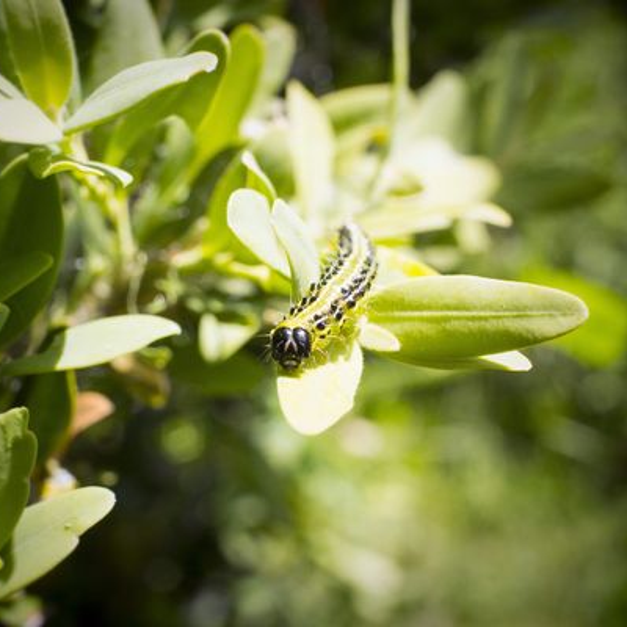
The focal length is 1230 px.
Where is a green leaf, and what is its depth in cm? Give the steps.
Pixel: (471, 317)
Edges: (369, 318), (587, 312)
Apparent span = sqrt((587 - 369)^2 + (318 - 312)^2) = 218 px
Actual span ≈ 2.3 cm
Depth = focal length * actual span / apparent span = 1230 * 2.3 / 218 = 13.0 cm
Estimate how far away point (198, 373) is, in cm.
17.1
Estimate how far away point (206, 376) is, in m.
0.170
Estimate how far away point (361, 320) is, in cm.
13.9
